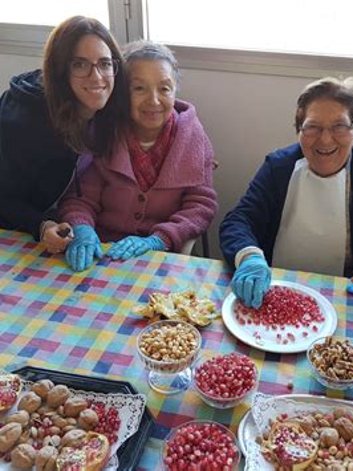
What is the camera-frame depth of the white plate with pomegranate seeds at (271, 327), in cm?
125.6
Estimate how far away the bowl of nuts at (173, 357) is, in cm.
105.2
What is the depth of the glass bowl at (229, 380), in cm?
102.4
